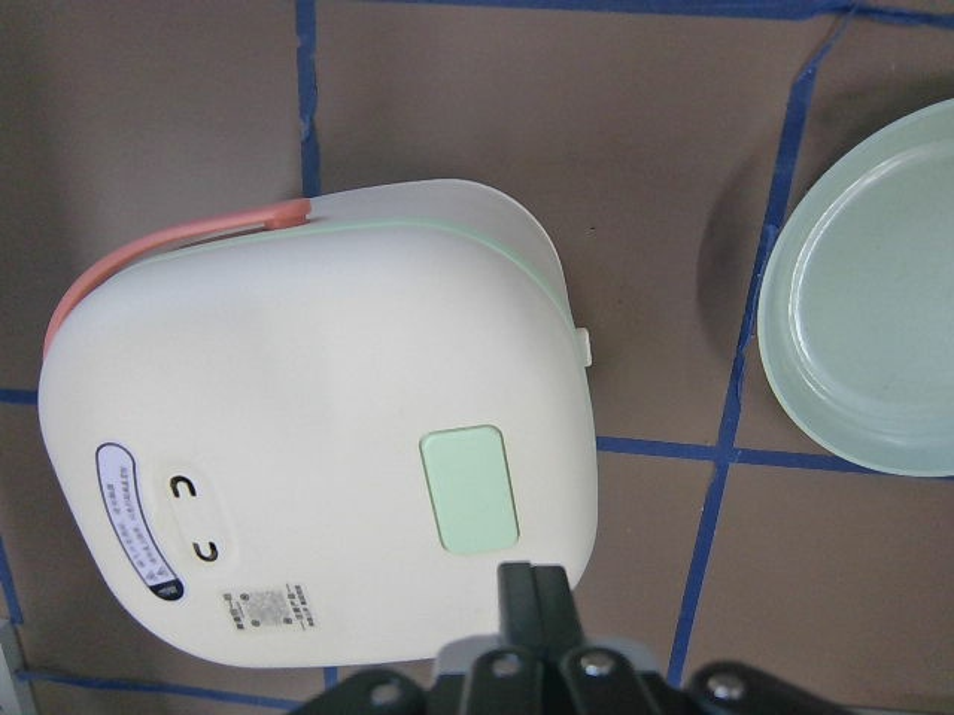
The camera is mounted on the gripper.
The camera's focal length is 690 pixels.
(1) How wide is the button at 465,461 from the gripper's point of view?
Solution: roughly 25 mm
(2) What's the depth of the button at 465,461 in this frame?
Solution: roughly 211 mm
